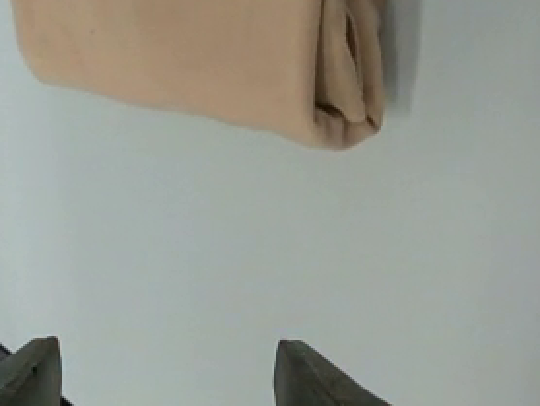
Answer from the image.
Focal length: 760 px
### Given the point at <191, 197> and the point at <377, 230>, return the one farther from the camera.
The point at <191, 197>

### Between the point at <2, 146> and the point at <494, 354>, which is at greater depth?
The point at <2, 146>

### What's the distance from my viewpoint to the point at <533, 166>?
25.9 centimeters

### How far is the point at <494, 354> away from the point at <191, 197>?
16.0 centimeters

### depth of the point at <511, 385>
28.8 centimeters

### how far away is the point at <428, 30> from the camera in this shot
26.9 centimeters

